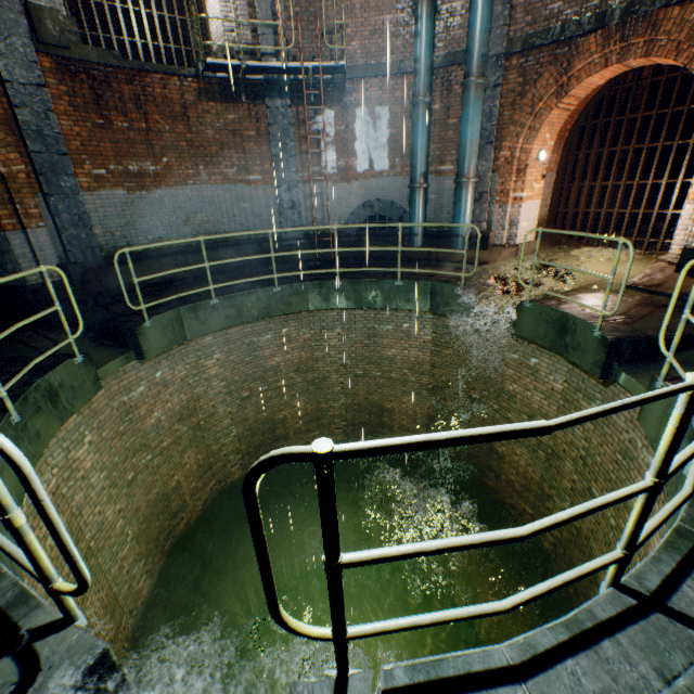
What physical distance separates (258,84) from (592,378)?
1047 cm

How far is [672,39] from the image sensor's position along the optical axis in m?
6.29

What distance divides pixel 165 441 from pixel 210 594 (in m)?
4.94

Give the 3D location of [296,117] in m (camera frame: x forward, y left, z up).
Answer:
(9.73, 1.41, 6.43)

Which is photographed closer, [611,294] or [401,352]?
[611,294]

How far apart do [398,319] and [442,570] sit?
27.9ft

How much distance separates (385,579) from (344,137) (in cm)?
1452

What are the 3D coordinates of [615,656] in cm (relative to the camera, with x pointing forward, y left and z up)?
(153, -118, -137)

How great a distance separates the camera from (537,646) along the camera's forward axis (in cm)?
158

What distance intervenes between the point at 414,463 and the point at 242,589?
21.2 feet

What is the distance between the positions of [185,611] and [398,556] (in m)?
9.59

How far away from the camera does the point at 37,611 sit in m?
1.81

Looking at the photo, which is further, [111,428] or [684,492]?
[111,428]

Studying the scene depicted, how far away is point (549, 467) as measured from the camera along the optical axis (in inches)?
267

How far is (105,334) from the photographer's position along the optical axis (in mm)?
6305

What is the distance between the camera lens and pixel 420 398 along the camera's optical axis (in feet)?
30.7

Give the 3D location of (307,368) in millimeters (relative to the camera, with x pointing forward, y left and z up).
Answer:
(9383, 1070, -572)

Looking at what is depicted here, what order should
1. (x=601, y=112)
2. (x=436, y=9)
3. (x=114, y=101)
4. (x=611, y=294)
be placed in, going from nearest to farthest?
1. (x=611, y=294)
2. (x=114, y=101)
3. (x=436, y=9)
4. (x=601, y=112)

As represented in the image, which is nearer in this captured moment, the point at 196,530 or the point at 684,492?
the point at 684,492

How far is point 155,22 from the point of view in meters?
9.96

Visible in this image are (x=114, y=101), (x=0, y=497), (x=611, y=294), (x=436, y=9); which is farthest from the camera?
(x=436, y=9)

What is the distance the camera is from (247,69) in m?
8.62

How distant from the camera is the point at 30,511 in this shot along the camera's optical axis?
413cm
